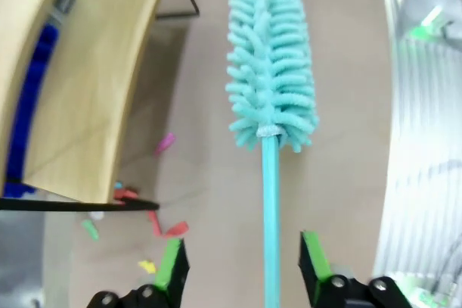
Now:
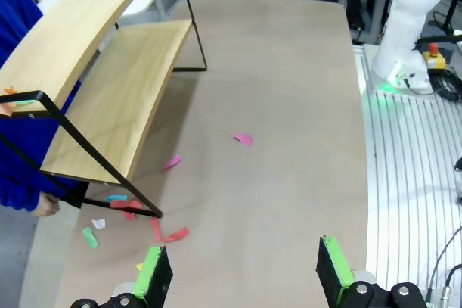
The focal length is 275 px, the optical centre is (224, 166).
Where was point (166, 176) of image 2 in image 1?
[160, 160]
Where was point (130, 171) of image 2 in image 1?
[110, 189]
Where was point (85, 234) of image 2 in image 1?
[86, 225]
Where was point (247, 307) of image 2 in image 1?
[250, 304]
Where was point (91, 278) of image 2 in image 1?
[97, 270]
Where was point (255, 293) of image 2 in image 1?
[258, 291]
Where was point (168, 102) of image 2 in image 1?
[156, 63]
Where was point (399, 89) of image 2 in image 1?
[433, 37]
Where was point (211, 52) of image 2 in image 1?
out of view
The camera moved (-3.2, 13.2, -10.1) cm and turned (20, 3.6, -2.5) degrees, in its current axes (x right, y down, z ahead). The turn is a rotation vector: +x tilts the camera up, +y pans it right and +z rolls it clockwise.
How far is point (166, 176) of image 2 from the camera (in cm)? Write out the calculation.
Same point in image 1: (160, 160)
Lens distortion: small
With the camera's turn undone = (160, 160) rotated by (-20, -3.6, 2.5) degrees = (135, 257)
Disparity in y = 257 - 176 = 81 px
Pixels from centre = 257 - 166 = 91 px
Depth = (focal length * move down - pixels from centre * move ahead) / disparity = (275 * 13.2 - 91 * (-10.1)) / 81 = (3630 - (-919.1)) / 81 = 4549.1 / 81 = 56.2 cm
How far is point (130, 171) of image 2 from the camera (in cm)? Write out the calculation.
Same point in image 1: (110, 189)
Lens distortion: too large to triangulate
Depth ≈ 39.9 cm
